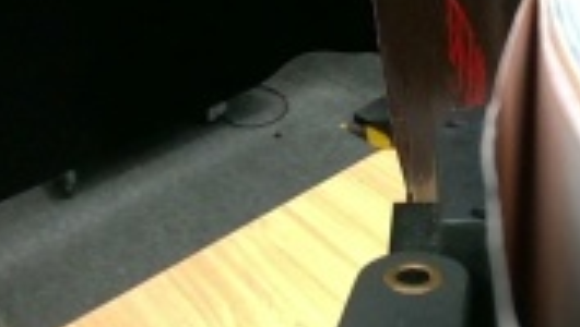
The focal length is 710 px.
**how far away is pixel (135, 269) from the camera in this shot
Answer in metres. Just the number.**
1.562

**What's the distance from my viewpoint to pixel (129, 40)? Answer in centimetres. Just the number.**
160.1

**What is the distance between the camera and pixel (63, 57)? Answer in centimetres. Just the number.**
153.6

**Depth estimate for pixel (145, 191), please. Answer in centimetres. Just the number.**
178.3

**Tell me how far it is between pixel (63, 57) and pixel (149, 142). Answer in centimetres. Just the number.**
45.3

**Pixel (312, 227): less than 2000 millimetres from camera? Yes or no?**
yes

